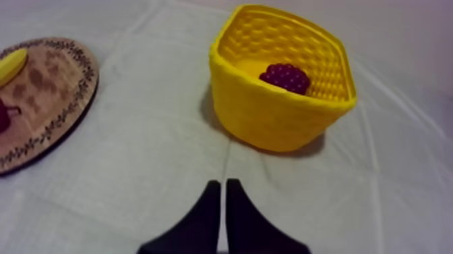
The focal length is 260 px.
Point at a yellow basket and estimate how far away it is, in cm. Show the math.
Position in the image: (269, 125)
Endpoints: (213, 42), (337, 118)
Span in the image = sqrt((337 - 213)**2 + (118 - 42)**2) = 145 px
Physical span ~ 16.1 cm
Distance from the camera = focal length * physical span / span in the image = 260 * 16.1 / 145 = 28.9 cm
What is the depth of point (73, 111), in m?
0.293
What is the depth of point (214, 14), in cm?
54.9
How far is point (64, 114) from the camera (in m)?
0.288
